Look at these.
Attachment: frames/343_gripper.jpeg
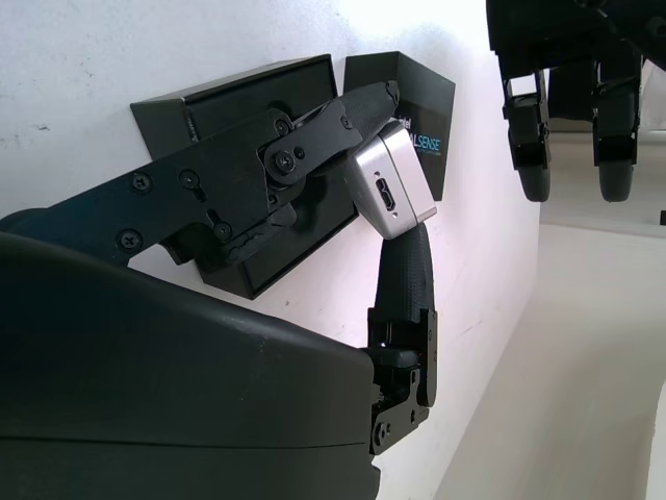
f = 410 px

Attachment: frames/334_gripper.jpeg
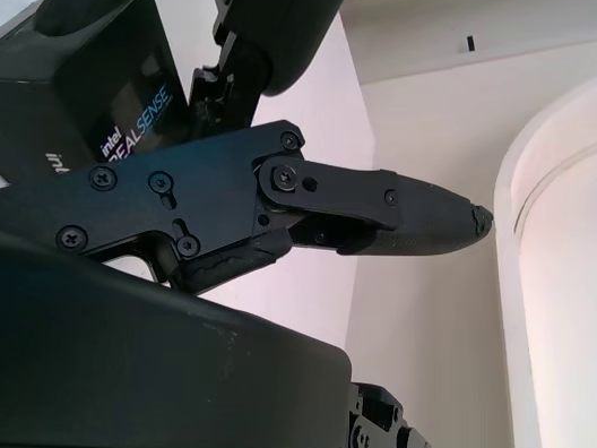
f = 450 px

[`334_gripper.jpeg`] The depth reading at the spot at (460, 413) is 84.0cm.
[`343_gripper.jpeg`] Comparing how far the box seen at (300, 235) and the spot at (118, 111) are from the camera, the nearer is the spot at (118, 111).
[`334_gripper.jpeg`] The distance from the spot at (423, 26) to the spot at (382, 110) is 44.0cm.
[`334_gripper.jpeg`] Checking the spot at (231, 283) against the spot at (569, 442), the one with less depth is the spot at (231, 283).
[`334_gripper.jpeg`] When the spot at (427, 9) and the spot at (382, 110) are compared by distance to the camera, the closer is the spot at (382, 110).
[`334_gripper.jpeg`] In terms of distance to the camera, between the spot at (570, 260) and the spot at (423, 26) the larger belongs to the spot at (423, 26).
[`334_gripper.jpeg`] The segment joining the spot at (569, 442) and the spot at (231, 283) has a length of 69.4cm.
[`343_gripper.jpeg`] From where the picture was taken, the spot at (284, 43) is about 22.3cm away.
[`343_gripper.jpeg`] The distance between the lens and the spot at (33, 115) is 14.3cm.
